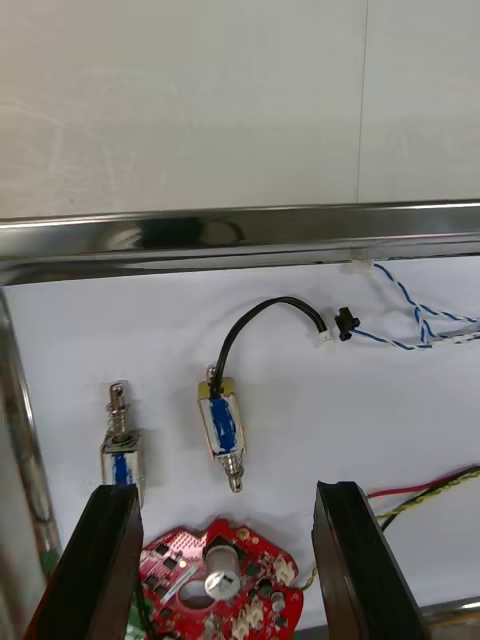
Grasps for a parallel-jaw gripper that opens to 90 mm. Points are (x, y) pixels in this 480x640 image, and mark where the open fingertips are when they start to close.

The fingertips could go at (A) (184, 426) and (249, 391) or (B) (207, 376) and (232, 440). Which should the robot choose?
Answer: A

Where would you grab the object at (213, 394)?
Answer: [[173, 420], [264, 411]]

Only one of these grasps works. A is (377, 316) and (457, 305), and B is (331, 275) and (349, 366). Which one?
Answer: B

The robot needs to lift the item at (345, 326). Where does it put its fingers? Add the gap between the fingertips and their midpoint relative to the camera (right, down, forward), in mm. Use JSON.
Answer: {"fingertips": [[308, 351], [374, 293]], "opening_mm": 38, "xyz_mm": [48, 5, 168]}

